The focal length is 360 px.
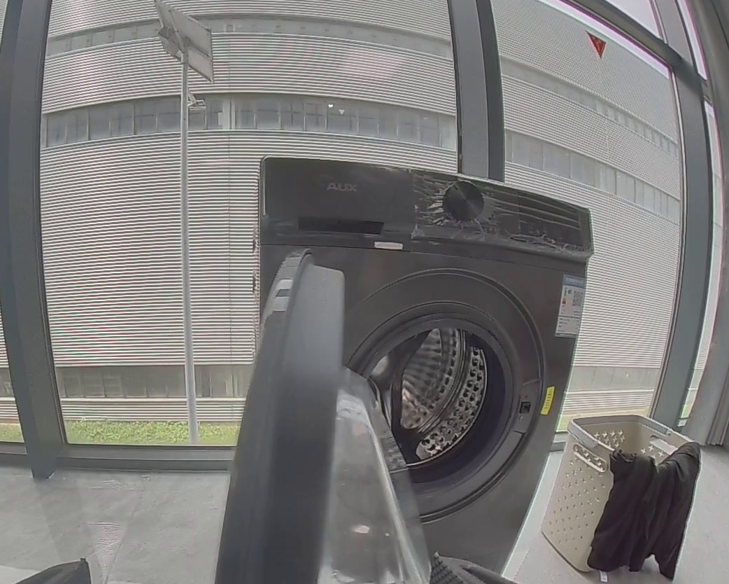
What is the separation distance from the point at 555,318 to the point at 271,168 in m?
0.53

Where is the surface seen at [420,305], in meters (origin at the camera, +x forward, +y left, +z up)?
(0.566, -0.085, -0.019)

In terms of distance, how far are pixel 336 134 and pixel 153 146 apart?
571 millimetres

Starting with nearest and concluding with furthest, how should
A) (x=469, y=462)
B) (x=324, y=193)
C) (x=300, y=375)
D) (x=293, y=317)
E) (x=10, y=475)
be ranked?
(x=300, y=375)
(x=293, y=317)
(x=324, y=193)
(x=469, y=462)
(x=10, y=475)

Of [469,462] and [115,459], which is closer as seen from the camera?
[469,462]

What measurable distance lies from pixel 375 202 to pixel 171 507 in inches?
37.76

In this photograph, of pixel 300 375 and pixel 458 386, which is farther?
pixel 458 386

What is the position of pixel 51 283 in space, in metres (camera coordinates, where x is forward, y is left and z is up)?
(0.906, 0.991, 0.085)

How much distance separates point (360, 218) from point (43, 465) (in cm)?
122.8

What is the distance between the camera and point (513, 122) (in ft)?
4.45

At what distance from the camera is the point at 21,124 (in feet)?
2.51

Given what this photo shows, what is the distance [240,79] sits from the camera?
1.07 metres

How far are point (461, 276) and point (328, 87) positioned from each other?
893 millimetres

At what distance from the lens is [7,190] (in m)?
0.72

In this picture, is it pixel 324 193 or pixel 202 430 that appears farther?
pixel 202 430

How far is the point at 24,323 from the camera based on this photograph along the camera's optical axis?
77.9cm

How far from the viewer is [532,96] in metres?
1.38

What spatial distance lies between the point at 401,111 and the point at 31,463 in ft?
5.66

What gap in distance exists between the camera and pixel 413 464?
664 mm

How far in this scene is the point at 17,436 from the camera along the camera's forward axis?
859 mm

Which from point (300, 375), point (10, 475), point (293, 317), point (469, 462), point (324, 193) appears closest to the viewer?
point (300, 375)

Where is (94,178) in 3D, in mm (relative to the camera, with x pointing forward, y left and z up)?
(943, 809, 411)

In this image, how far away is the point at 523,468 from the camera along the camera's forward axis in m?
0.67
